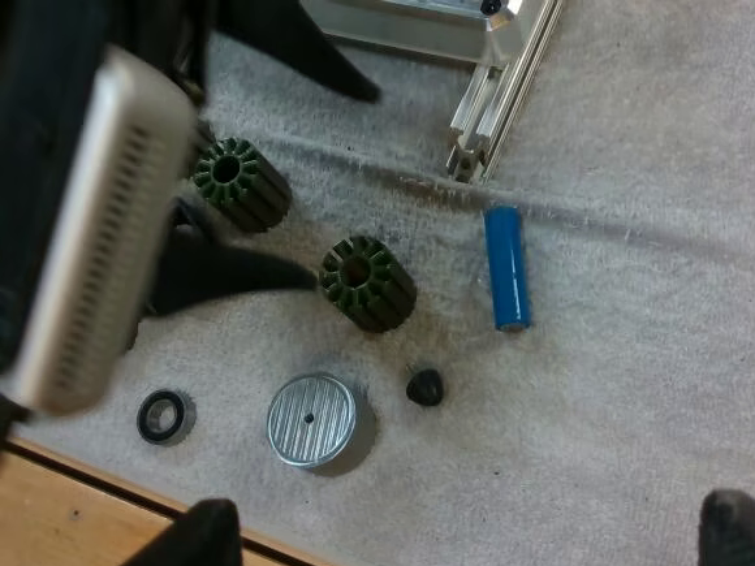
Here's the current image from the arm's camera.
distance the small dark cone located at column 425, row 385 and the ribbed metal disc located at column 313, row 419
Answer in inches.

2.3

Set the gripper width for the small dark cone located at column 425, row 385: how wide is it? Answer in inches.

0.7

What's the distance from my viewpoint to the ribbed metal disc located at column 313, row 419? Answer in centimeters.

39.4

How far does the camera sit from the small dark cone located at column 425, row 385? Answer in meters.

0.398

